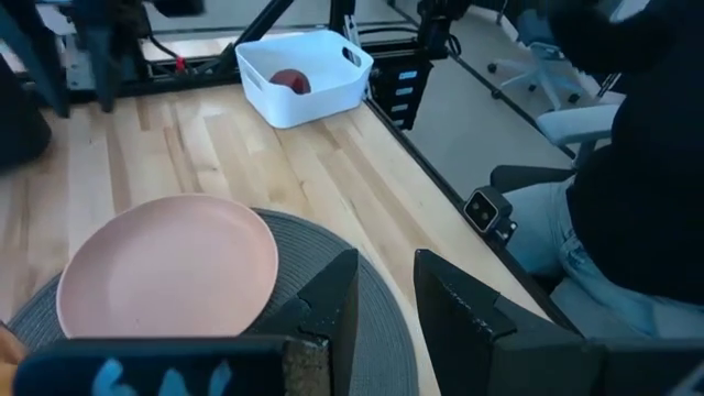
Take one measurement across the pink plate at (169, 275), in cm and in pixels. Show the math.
Real span ~ 19.4 cm
Opposite edges: (67, 267), (277, 264)
Apparent span = sqrt((277 - 67)**2 + (267 - 264)**2) = 210 px
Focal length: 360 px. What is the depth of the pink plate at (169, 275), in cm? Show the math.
Depth = focal length * real span / apparent span = 360 * 19.4 / 210 = 33.3 cm
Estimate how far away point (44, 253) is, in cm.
36.7
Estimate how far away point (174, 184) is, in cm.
45.6
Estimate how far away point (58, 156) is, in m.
0.46
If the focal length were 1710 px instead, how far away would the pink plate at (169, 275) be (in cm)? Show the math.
Depth = focal length * real span / apparent span = 1710 * 19.4 / 210 = 158.0 cm
